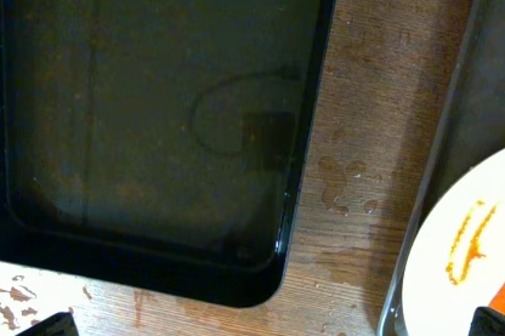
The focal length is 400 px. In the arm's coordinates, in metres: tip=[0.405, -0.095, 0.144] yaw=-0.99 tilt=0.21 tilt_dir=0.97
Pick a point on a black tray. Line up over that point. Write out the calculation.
Black tray: at (130, 117)
Where the gripper would land: (295, 192)
Offset right in the image ≈ -0.100 m
Offset up in the image ≈ 0.039 m
Image right, in the arm's axes = (cos(yaw), sin(yaw)) = (cos(-0.99), sin(-0.99)) = (0.549, -0.836)
Image up, in the arm's axes = (-sin(yaw), cos(yaw)) = (0.836, 0.549)
Move = offset right × image right + offset up × image up = -0.100 × (0.549, -0.836) + 0.039 × (0.836, 0.549) = (-0.022, 0.105) m
Goal = tip + move = (0.405, -0.095) + (-0.022, 0.105) = (0.383, 0.010) m
Length of the move = √((-0.022)² + 0.105²) = 0.107 m
Already lined up (within 0.02 m)? 0.107 ≥ 0.02, so no
